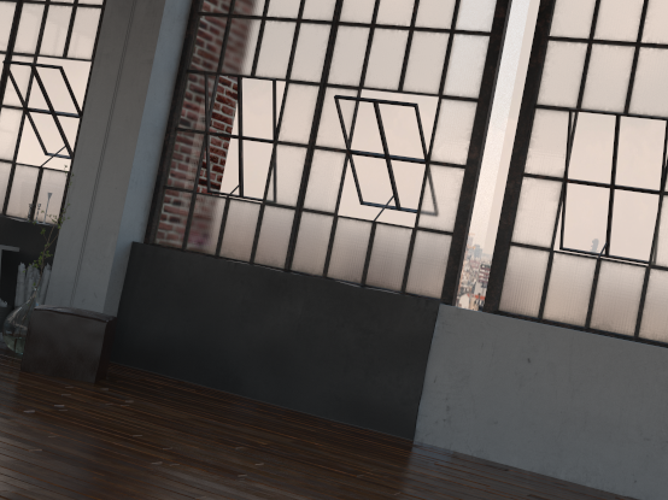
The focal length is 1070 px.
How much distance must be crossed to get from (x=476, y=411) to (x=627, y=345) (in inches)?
40.7

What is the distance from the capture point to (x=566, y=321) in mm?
6557

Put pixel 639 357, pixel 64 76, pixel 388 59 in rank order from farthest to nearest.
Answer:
pixel 64 76, pixel 388 59, pixel 639 357

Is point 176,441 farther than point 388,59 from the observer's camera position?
No

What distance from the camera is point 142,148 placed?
800 cm

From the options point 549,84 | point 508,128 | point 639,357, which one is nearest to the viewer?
point 639,357

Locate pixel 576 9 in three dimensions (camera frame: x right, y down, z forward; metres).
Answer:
(1.55, -1.54, 6.74)

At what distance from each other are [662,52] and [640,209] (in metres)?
0.97

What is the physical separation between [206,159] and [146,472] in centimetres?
392

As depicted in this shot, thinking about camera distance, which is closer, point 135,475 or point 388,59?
point 135,475

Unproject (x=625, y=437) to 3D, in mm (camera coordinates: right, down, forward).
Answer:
(1698, 1098, 6165)

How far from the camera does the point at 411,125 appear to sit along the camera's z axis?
23.0 feet

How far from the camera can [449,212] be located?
276 inches

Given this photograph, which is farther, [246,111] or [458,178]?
[246,111]

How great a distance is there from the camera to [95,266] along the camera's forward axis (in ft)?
26.2

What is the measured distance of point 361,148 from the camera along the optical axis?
290 inches

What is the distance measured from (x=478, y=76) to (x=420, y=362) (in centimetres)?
192

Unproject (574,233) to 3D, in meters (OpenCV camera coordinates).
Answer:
(1.53, -0.11, 6.71)

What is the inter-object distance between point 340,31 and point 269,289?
6.21 feet

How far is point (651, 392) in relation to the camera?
6.12 m

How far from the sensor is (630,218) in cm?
650

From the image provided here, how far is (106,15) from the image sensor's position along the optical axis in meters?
8.21

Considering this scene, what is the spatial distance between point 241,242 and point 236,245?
4 centimetres
